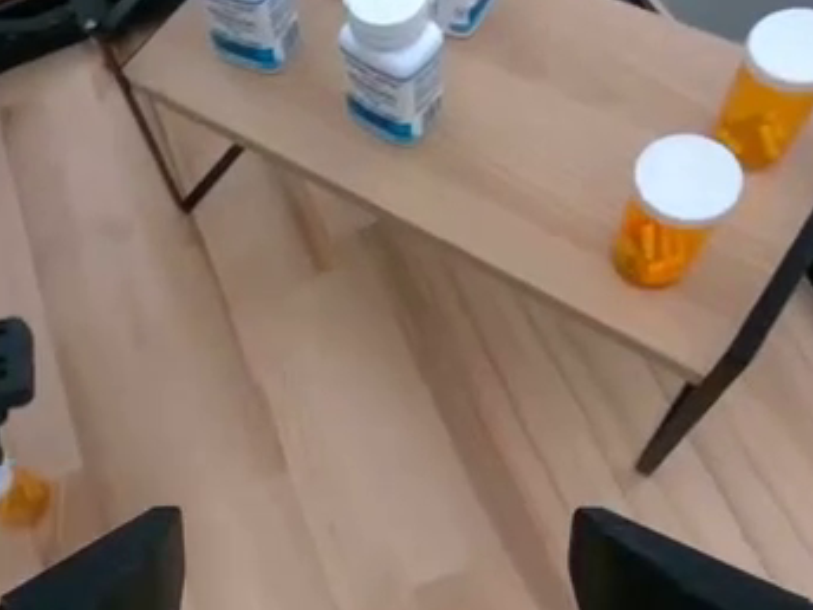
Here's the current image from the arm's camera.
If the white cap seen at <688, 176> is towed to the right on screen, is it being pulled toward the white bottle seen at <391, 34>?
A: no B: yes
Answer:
A
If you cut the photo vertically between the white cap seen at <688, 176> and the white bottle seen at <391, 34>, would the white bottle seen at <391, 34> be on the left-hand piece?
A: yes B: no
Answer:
A
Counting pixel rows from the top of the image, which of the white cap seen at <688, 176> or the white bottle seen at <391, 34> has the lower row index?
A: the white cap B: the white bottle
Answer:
B
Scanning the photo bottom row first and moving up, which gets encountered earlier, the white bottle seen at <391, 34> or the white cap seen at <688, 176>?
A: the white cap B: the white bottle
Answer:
A
